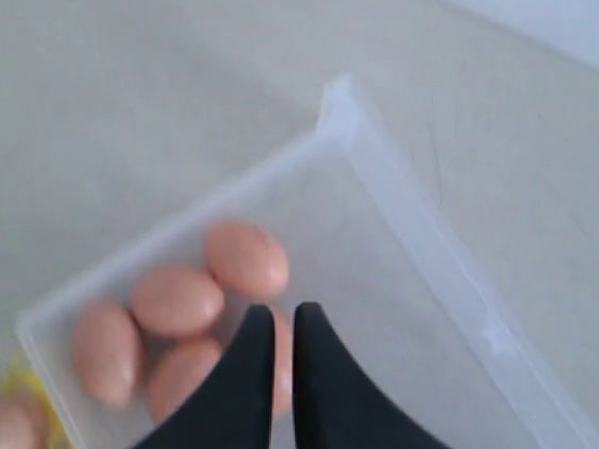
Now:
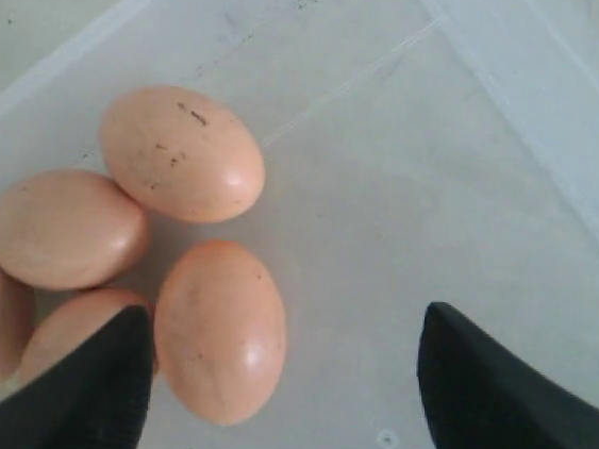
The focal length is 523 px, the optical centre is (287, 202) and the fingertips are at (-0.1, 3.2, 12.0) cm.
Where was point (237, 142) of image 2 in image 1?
[276, 254]
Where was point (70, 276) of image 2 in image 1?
[182, 327]
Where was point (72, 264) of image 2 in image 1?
[183, 320]
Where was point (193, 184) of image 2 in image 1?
[253, 274]
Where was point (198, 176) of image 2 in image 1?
[256, 270]
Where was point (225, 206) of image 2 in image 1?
[268, 288]
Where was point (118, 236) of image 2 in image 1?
[211, 304]
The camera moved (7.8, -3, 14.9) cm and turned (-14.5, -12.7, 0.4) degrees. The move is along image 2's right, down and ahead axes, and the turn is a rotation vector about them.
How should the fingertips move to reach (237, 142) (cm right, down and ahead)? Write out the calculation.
Same point in image 1: (276, 254)
Lens distortion: small
Without the rotation = (276, 254) rotated by (14.5, 12.7, -0.4) degrees = (394, 120)
Disparity in x = 394 - 237 = 157 px
Pixels from centre = 394 - 287 = 107 px
Depth = (focal length * move right - pixels from centre * move ahead) / disparity = (523 * 7.8 - 107 * 14.9) / 157 = (4079.4 - 1594.3) / 157 = 2485.1 / 157 = 15.8 cm
Right of the camera = (x - centre x) * depth / focal length = (237 - 287) * 15.8 / 523 = -1.5 cm
Down from the camera = (y - centre y) * depth / focal length = (142 - 202) * 15.8 / 523 = -1.8 cm
From the fingertips = (right, down, depth) - fingertips = (-1.5, -1.8, 15.8) - (-0.1, 3.2, 12.0) = (-1.4, -5.0, 3.8) cm
Between the fingers? no
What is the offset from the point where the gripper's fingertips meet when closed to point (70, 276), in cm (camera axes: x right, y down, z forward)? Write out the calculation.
Same point in image 1: (182, 327)
Lens distortion: small
Without the rotation = (182, 327) rotated by (14.5, 12.7, -0.4) degrees = (301, 191)
Disparity in x = 301 - 70 = 231 px
Pixels from centre = 301 - 287 = 14 px
Depth = (focal length * move right - pixels from centre * move ahead) / disparity = (523 * 7.8 - 14 * 14.9) / 231 = (4079.4 - 208.6) / 231 = 3870.8 / 231 = 16.8 cm
Right of the camera = (x - centre x) * depth / focal length = (70 - 287) * 16.8 / 523 = -7.0 cm
Down from the camera = (y - centre y) * depth / focal length = (276 - 202) * 16.8 / 523 = 2.4 cm
From the fingertips = (right, down, depth) - fingertips = (-7.0, 2.4, 16.8) - (-0.1, 3.2, 12.0) = (-6.9, -0.8, 4.8) cm
Between the fingers? no
